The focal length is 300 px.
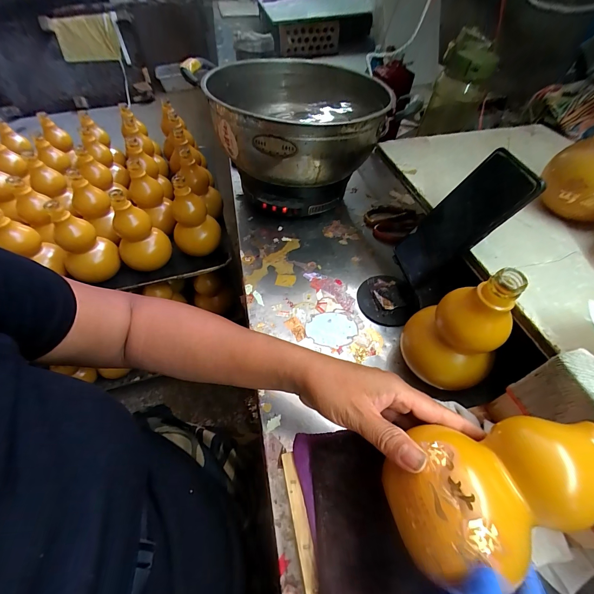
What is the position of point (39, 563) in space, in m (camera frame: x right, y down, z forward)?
(-0.125, 0.130, 0.146)

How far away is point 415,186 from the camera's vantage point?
422 millimetres

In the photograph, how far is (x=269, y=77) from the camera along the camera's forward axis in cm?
56.1

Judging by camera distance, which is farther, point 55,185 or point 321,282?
point 55,185

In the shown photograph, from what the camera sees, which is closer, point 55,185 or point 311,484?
point 311,484

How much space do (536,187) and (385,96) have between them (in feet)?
1.034

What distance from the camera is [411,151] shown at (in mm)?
482

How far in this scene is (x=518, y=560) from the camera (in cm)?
18.8

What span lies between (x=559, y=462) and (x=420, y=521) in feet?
0.328

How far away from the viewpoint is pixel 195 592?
0.252 metres

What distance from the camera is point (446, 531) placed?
0.590 feet

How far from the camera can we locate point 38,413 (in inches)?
7.03

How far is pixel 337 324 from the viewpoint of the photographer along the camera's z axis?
433mm

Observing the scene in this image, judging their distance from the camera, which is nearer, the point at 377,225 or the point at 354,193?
the point at 377,225

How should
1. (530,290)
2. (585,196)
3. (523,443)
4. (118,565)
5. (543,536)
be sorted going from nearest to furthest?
(118,565)
(523,443)
(543,536)
(530,290)
(585,196)

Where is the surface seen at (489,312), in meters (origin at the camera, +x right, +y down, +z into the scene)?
(0.177, 0.014, 0.277)

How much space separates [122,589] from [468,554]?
212 millimetres

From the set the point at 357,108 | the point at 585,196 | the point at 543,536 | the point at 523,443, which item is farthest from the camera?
the point at 357,108

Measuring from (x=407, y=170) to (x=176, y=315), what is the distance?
38.6 centimetres

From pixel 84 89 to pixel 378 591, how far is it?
2.553 metres

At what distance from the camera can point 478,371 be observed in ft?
1.081

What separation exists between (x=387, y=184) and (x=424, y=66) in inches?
21.68

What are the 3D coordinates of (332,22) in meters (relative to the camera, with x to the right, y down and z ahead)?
(0.120, -0.932, 1.023)
